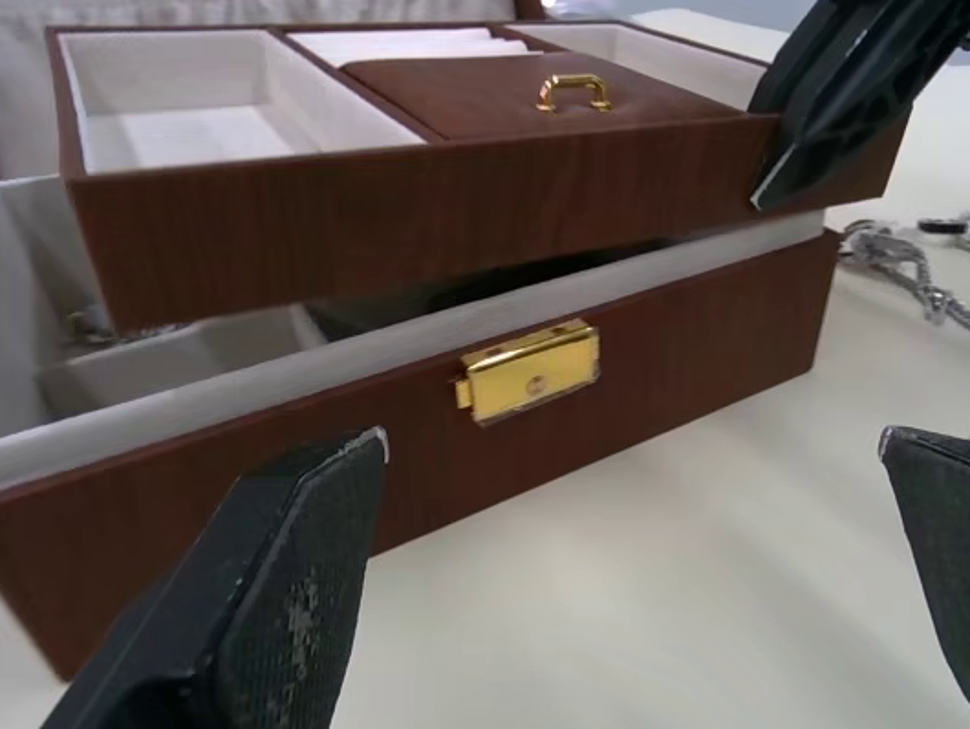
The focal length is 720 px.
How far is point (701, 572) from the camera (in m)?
0.173
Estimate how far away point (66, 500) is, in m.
0.129
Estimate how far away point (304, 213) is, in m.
0.130
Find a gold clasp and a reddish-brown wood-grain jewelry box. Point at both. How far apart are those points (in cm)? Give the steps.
Gold clasp: at (513, 376), depth ≈ 16.3 cm
Reddish-brown wood-grain jewelry box: at (266, 171), depth ≈ 12.2 cm
Difference across the image ≈ 5.2 cm
Depth difference = 16.3 - 12.2 = 4.1 cm
Distance = √(difference across the image² + depth difference²) = √(5.2² + 4.1²) = 6.6 cm
